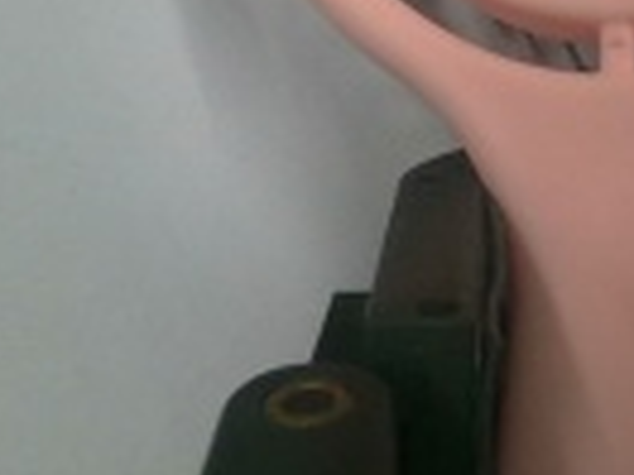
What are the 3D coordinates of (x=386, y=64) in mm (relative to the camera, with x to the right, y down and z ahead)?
(5, -13, 80)

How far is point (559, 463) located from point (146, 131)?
6.6 centimetres

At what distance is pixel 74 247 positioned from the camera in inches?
4.70

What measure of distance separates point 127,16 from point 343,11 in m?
0.049

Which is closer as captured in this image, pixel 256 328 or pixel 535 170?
pixel 535 170

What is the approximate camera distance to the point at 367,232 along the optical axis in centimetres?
11.4

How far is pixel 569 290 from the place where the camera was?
72mm

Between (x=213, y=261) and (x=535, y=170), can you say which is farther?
(x=213, y=261)

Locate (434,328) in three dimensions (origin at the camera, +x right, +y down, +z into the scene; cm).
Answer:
(0.7, 0.6, 6.5)

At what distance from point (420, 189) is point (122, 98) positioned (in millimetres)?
48

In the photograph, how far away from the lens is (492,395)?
70 millimetres

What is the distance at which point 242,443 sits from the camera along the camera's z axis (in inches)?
2.48

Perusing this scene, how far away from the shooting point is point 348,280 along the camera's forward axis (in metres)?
0.114

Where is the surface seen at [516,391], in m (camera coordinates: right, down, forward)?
(0.014, 0.011, 0.073)

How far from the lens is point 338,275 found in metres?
0.114

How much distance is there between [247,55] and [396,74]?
0.042 meters

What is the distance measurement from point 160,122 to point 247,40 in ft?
0.043

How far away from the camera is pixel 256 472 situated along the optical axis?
0.198 feet

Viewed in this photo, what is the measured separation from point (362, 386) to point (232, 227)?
0.174 feet

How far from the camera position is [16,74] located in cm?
12.3
